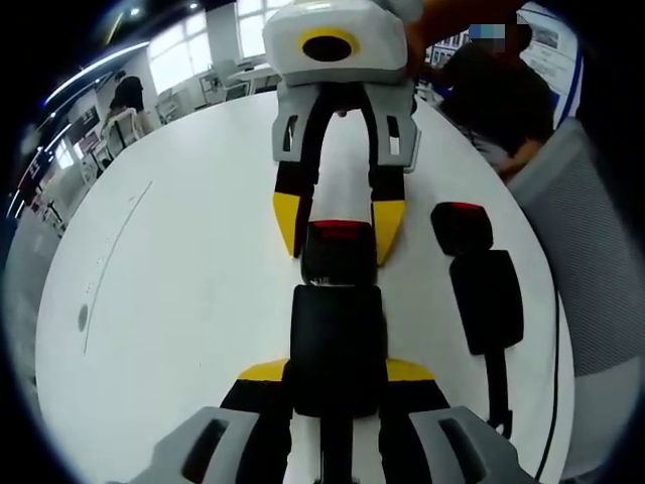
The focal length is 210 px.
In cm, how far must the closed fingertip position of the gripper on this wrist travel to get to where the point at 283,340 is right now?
3.9

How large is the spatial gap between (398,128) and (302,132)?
0.205 ft

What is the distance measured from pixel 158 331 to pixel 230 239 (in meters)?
0.11

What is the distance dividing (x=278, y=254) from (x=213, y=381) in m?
0.11

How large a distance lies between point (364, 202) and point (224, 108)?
1.761ft

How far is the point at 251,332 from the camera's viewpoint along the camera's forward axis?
133 millimetres

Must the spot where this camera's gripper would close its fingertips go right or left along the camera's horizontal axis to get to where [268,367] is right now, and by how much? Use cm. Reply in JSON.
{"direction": "left", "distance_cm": 3.5}

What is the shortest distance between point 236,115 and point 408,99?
0.43 metres

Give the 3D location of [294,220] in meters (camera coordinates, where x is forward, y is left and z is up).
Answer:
(0.144, 0.026, 0.026)

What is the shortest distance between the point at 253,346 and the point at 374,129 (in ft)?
0.54

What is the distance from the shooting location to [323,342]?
0.313 ft

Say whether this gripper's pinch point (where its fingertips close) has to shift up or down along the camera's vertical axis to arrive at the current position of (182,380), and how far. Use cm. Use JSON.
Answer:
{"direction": "down", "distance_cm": 3.3}

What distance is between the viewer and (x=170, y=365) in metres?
0.11

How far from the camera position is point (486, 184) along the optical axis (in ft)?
0.72

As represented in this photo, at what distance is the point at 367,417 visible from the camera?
4.01 inches

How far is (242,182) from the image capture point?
219 millimetres

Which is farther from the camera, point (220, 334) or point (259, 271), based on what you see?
point (259, 271)

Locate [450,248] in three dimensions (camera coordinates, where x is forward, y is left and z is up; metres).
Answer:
(0.152, -0.095, 0.007)

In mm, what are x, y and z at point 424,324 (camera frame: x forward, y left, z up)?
(133, -64, -46)

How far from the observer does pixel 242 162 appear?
0.794ft

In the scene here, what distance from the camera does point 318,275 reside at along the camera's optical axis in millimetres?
133

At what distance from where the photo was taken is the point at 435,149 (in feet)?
0.84

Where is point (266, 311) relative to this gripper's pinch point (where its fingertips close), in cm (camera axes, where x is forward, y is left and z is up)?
(2.5, 5.0, 2.1)

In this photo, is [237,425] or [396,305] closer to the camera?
[237,425]

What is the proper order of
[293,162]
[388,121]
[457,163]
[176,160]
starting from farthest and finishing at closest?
[176,160]
[457,163]
[293,162]
[388,121]

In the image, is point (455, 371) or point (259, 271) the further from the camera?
point (259, 271)

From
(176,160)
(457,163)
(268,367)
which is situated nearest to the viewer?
(268,367)
